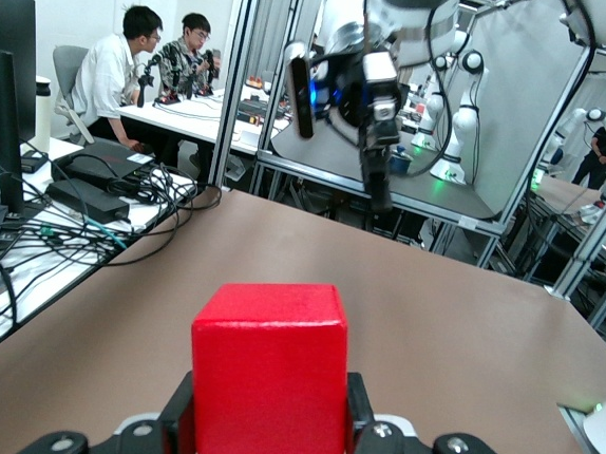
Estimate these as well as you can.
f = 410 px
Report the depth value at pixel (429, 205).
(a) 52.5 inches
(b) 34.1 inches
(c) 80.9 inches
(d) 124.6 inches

c

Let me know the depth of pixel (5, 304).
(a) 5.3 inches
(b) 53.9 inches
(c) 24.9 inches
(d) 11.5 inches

c

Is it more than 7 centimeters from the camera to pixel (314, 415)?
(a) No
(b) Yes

b

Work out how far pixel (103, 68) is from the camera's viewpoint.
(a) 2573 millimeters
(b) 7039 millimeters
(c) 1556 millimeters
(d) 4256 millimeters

a

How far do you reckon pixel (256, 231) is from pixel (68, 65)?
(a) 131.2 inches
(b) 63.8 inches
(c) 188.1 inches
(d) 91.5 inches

d

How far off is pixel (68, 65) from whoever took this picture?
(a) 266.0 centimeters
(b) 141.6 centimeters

a

